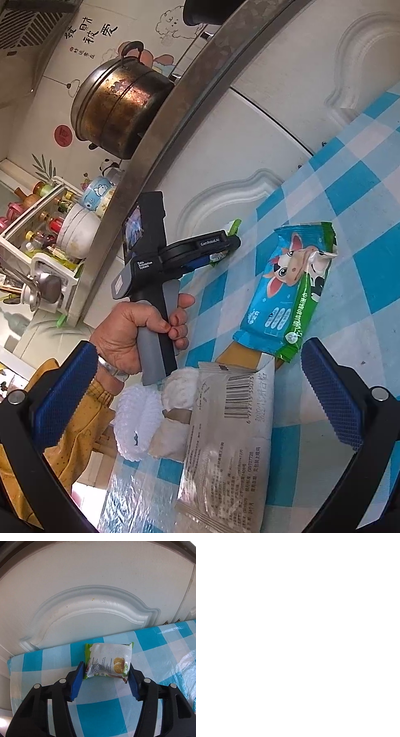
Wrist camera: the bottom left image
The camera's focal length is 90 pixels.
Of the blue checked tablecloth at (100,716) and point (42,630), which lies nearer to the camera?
the blue checked tablecloth at (100,716)
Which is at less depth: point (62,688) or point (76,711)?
point (62,688)
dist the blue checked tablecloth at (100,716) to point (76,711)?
3.1 cm
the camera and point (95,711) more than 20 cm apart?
no
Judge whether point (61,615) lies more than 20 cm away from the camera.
no
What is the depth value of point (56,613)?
10.6 cm
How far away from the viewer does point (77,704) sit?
9.7 cm
